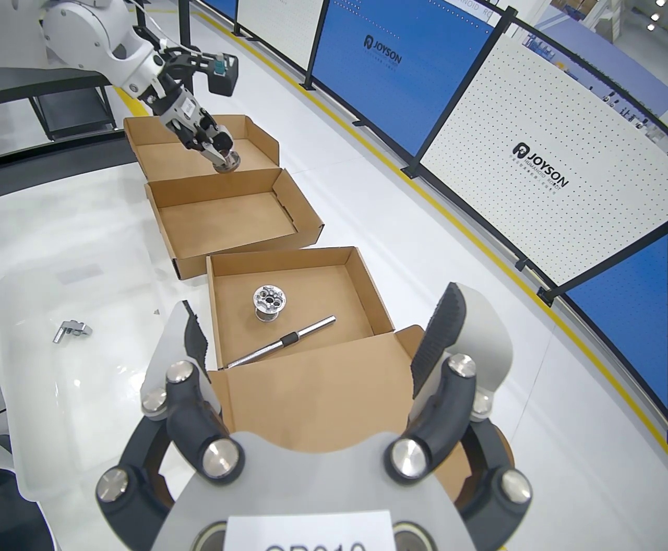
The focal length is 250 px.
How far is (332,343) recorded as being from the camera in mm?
484

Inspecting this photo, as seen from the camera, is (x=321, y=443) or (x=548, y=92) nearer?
(x=321, y=443)

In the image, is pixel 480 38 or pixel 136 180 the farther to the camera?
pixel 480 38

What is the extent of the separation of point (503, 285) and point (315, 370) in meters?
1.512

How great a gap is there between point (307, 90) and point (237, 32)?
1.194m

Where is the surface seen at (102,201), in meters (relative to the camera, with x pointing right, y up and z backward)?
(-0.461, 0.139, -0.508)

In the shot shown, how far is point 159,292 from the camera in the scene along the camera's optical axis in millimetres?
448

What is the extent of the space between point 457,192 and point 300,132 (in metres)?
1.152

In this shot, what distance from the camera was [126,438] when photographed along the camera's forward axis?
1.090 ft

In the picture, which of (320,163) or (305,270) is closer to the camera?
(305,270)

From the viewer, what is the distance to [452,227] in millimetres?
1591

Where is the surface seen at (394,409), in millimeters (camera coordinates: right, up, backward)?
(103, -214, -383)

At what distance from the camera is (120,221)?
0.497 m

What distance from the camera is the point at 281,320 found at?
48.1 centimetres

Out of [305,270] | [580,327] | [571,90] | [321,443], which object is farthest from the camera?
[580,327]

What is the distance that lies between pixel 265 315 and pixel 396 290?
31.82 inches

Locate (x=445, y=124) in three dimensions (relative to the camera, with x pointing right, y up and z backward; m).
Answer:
(0.813, 0.976, -1.675)

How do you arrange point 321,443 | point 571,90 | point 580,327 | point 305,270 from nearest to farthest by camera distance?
point 321,443 < point 305,270 < point 571,90 < point 580,327

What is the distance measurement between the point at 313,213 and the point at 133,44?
389 mm

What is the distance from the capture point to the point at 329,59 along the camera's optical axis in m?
2.010

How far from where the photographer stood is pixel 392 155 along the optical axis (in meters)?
1.885

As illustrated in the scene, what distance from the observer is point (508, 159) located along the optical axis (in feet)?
4.985

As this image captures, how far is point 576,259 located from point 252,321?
196.3 cm
